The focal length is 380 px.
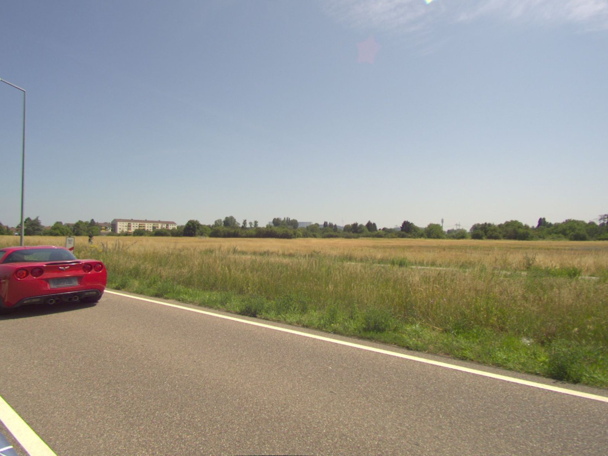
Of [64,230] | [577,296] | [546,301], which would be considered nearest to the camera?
[577,296]

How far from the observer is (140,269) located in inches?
456

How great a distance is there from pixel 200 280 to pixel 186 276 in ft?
2.21

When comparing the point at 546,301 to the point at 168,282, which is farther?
the point at 168,282

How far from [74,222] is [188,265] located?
5.54 m

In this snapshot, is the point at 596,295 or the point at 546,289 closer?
the point at 596,295

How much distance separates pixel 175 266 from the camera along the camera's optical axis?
11.2 metres

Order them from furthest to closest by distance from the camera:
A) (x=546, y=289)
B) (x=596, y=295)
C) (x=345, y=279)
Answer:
1. (x=345, y=279)
2. (x=546, y=289)
3. (x=596, y=295)

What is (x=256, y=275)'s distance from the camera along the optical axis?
9.01 meters

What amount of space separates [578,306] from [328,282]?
4348mm

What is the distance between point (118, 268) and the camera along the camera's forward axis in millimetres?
6396

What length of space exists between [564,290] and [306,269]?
6.01 meters

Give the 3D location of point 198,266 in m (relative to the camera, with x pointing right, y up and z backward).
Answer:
(-3.07, -1.11, -10.84)

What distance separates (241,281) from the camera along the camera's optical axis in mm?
8976

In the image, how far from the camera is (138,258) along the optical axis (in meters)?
13.6

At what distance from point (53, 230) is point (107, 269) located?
8.96 meters

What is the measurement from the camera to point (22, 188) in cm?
1726

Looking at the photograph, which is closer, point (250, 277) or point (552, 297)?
point (552, 297)

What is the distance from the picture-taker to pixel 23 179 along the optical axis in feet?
56.9

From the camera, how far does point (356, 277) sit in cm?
964

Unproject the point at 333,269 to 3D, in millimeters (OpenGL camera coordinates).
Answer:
(789, -1135, -10637)

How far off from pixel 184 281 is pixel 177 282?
0.89 ft

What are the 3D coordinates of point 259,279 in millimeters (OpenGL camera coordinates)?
(-1003, -1137, -8458)
